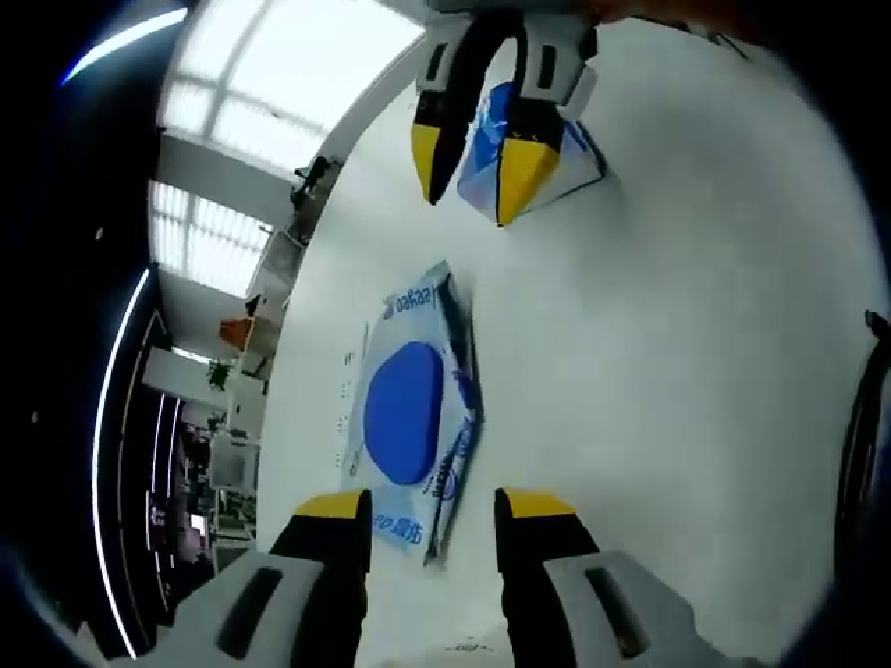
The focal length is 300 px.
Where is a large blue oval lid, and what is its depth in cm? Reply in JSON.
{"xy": [400, 420], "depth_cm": 21.9}
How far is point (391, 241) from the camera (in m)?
0.38
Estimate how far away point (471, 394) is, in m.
0.19
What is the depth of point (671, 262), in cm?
11.5
